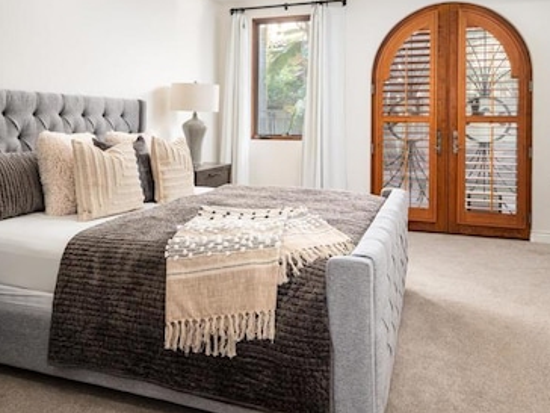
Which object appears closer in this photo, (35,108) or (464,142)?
(35,108)

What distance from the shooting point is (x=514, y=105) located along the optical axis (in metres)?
5.13

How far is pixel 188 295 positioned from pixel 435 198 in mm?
4063

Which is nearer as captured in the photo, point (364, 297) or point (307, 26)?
point (364, 297)

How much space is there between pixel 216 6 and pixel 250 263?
474 cm

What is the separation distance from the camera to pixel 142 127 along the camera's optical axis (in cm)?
431

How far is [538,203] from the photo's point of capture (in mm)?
5158

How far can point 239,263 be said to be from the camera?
182 centimetres

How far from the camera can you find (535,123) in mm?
5098

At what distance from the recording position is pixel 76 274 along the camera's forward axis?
204 centimetres

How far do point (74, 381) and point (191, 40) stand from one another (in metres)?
3.92

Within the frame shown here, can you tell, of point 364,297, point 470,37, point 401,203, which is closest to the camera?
point 364,297

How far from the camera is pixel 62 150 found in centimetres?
272

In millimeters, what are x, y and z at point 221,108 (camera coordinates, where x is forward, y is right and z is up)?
(5941, -607, 1108)

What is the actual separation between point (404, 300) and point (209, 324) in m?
1.87

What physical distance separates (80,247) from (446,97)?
421 centimetres

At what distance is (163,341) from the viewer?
190 centimetres

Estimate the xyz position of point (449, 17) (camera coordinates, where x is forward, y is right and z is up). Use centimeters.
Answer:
(520, 169, 184)

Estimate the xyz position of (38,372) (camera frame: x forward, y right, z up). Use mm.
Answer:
(2260, -1013, -710)

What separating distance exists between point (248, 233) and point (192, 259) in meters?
0.24

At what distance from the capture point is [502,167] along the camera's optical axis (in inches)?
205

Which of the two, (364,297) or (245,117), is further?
(245,117)

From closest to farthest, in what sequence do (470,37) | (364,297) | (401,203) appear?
(364,297)
(401,203)
(470,37)
